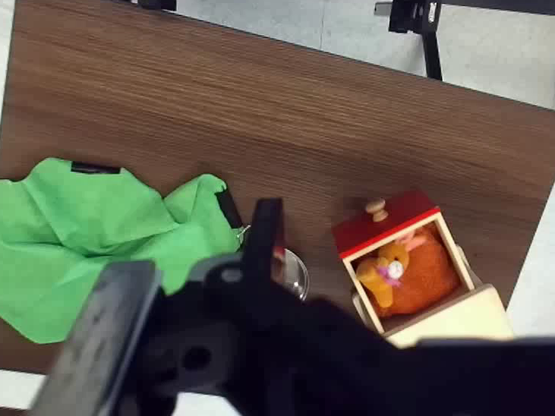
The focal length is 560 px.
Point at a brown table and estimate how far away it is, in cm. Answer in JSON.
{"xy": [252, 117], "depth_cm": 61.3}
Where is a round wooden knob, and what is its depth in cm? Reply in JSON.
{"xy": [376, 206], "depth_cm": 63.8}
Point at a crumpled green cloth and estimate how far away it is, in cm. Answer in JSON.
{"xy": [85, 245], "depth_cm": 61.8}
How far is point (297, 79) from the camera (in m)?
0.606
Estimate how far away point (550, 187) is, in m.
0.684
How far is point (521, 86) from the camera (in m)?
1.317
